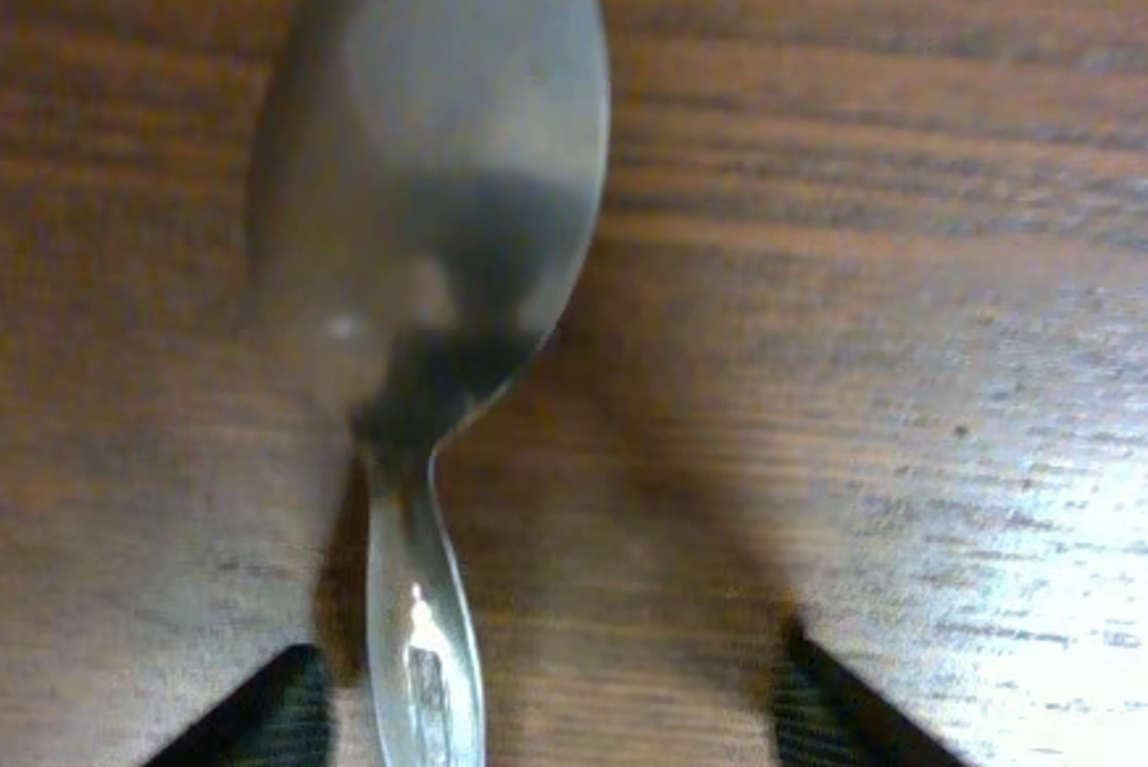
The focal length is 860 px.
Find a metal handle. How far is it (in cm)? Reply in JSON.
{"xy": [425, 654], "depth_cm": 8.7}
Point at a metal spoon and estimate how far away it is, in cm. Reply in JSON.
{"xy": [430, 148], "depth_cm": 6.8}
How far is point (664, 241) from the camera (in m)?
0.076
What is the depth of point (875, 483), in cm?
8.5
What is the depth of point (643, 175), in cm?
7.4
